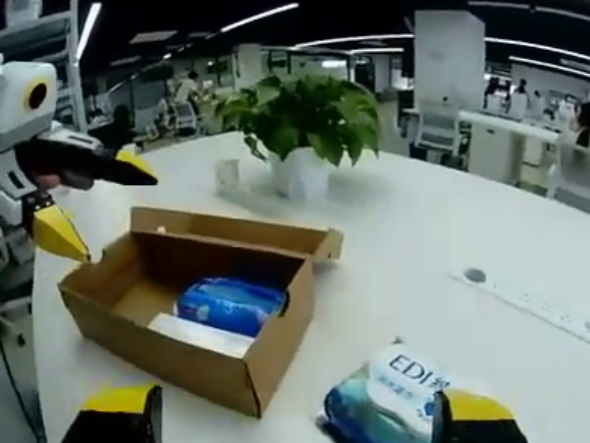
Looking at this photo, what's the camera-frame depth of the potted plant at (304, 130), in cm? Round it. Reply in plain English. Measured from the camera, the potted plant at (304, 130) is 66 cm away.
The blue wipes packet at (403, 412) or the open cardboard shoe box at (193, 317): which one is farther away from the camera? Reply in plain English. In this photo, of the blue wipes packet at (403, 412) and the open cardboard shoe box at (193, 317), the more distant one is the open cardboard shoe box.
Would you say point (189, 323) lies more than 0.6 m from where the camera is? No
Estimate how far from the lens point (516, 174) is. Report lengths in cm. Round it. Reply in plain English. The camera sees point (516, 174) at a depth of 296 cm.
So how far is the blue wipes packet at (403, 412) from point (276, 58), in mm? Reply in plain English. The vector from the blue wipes packet at (403, 412) to point (276, 58) has a length of 6380 mm.
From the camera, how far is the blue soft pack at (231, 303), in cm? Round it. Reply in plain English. The distance from the camera to the blue soft pack at (231, 303) is 32 cm.
